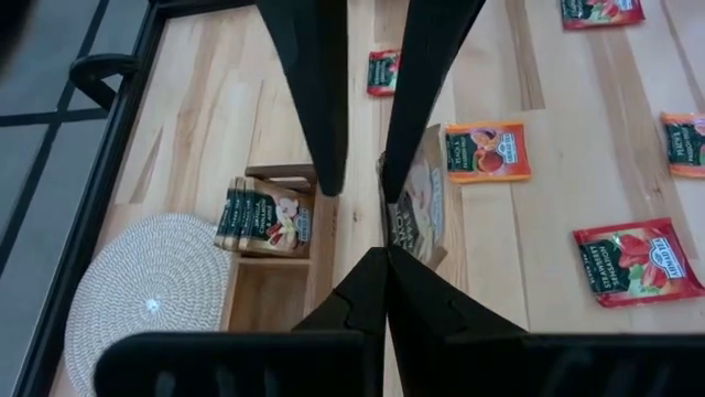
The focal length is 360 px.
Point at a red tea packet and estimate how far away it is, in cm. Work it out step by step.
Location: (635, 260)
Edges: (633, 223), (644, 303)
Span in the image = sqrt((644 - 633)^2 + (303 - 223)^2) = 81 px
Real span: about 6.5 cm
Depth = focal length * real span / span in the image = 360 * 6.5 / 81 = 28.9 cm
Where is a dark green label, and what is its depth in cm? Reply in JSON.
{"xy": [686, 150], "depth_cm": 31.2}
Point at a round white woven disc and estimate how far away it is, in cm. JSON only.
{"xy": [152, 286], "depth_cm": 36.0}
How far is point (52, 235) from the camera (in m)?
1.504
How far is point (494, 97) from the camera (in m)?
0.372
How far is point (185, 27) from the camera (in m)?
0.517
